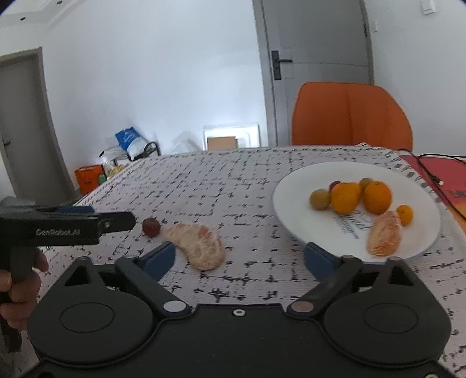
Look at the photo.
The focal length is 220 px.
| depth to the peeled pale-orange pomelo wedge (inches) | 8.3 |
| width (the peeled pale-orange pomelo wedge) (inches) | 1.6 |
